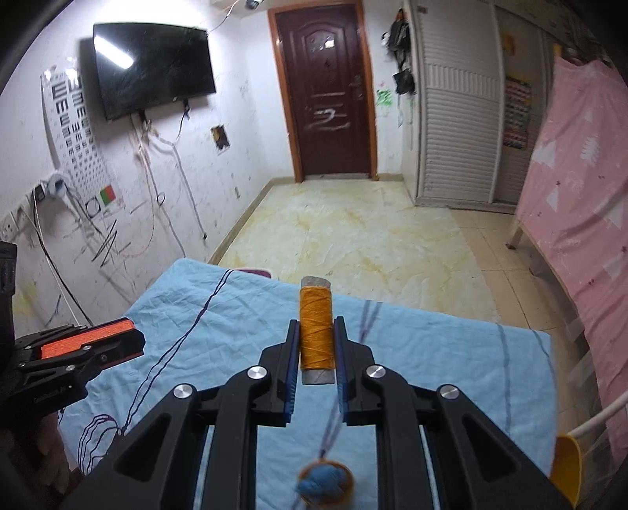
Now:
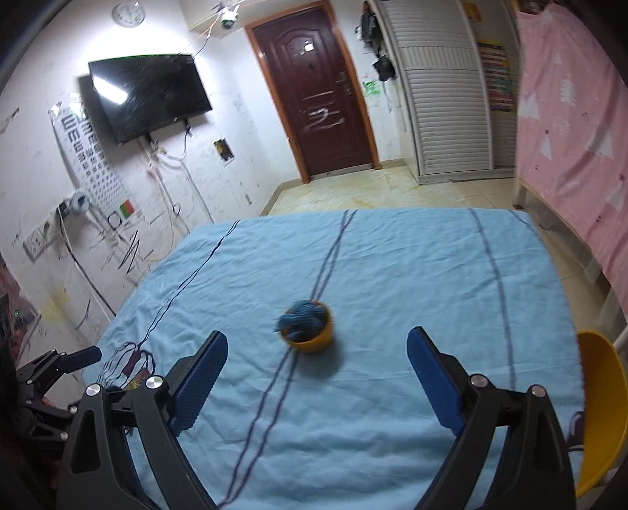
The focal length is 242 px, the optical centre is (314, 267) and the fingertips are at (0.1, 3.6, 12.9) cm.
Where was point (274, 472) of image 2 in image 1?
out of view
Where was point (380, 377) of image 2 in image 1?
out of view
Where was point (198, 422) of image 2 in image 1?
out of view
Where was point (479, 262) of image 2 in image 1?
[497, 409]
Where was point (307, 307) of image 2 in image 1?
[331, 479]
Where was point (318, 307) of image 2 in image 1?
[342, 476]
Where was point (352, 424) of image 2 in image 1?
out of view
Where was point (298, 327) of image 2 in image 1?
[321, 495]
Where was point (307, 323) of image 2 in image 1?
[330, 493]
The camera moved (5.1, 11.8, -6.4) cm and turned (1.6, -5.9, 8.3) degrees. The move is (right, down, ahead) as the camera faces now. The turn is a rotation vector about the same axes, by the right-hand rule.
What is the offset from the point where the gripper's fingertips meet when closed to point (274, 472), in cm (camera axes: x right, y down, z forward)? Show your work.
Same point in image 1: out of view, so can't triangulate
Estimated depth ≈ 11.0 cm
Right of the camera ≈ -2.6 cm
Down from the camera ≈ 13.0 cm
Offset = (right, down, depth) - fingertips = (-2.6, 13.0, 11.0) - (0.1, 3.6, 12.9) = (-2.7, 9.4, -1.9) cm
Between the fingers? no
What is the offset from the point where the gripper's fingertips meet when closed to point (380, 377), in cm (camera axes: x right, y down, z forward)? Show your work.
Same point in image 1: out of view, so can't triangulate
Estimated depth ≈ 14.8 cm
Right of the camera ≈ 4.5 cm
Down from the camera ≈ 7.5 cm
Offset = (right, down, depth) - fingertips = (4.5, 7.5, 14.8) - (0.1, 3.6, 12.9) = (4.4, 3.9, 1.9) cm
Between the fingers? no
